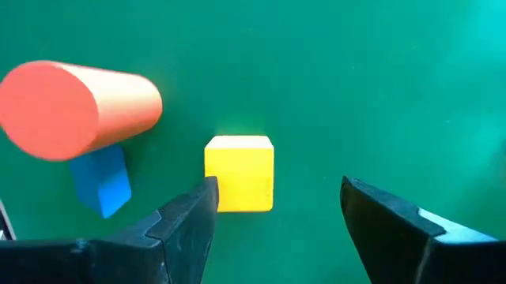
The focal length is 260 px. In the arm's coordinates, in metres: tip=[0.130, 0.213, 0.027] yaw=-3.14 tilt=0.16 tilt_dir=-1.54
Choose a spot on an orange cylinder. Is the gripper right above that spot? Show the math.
Orange cylinder: pixel (79, 110)
Spot straight below the gripper: (278, 165)
Gap right in the picture ≈ -0.062 m
Gap up in the picture ≈ 0.034 m
Picture right, in the arm's axes = (cos(yaw), sin(yaw)) = (cos(-3.14), sin(-3.14)) = (-1.000, -0.002)
Picture up, in the arm's axes = (-sin(yaw), cos(yaw)) = (0.002, -1.000)
Move = gap right × picture right + gap up × picture up = -0.062 × (-1.000, -0.002) + 0.034 × (0.002, -1.000) = (0.062, -0.034) m
Goal = tip + move = (0.130, 0.213) + (0.062, -0.034) = (0.192, 0.179) m
Length of the move = √(0.062² + (-0.034)²) = 0.071 m
Lined up (within 0.02 m)? 0.071 ≥ 0.02, so no
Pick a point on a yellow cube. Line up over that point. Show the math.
Yellow cube: pixel (239, 173)
Spot straight below the gripper: (278, 165)
Gap right in the picture ≈ -0.018 m
Gap up in the picture ≈ 0.005 m (as if seen from straight overhead; perspective puts the point's pixel below the landing spot)
Picture right, in the arm's axes = (cos(yaw), sin(yaw)) = (cos(-3.14), sin(-3.14)) = (-1.000, -0.002)
Picture up, in the arm's axes = (-sin(yaw), cos(yaw)) = (0.002, -1.000)
Move = gap right × picture right + gap up × picture up = -0.018 × (-1.000, -0.002) + 0.005 × (0.002, -1.000) = (0.018, -0.005) m
Goal = tip + move = (0.130, 0.213) + (0.018, -0.005) = (0.148, 0.208) m
Length of the move = √(0.018² + (-0.005)²) = 0.019 m
Lined up before moving (within 0.02 m)? 0.019 < 0.02, so yes
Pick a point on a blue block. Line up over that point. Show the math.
Blue block: pixel (100, 181)
Spot straight below the gripper: (278, 165)
Gap right in the picture ≈ -0.082 m
Gap up in the picture ≈ -0.001 m
Picture right, in the arm's axes = (cos(yaw), sin(yaw)) = (cos(-3.14), sin(-3.14)) = (-1.000, -0.002)
Picture up, in the arm's axes = (-sin(yaw), cos(yaw)) = (0.002, -1.000)
Move = gap right × picture right + gap up × picture up = -0.082 × (-1.000, -0.002) + (-0.001) × (0.002, -1.000) = (0.082, 0.001) m
Goal = tip + move = (0.130, 0.213) + (0.082, 0.001) = (0.212, 0.214) m
Length of the move = √(0.082² + 0.001²) = 0.082 m
Lined up before moving (within 0.02 m)? 0.082 ≥ 0.02, so no
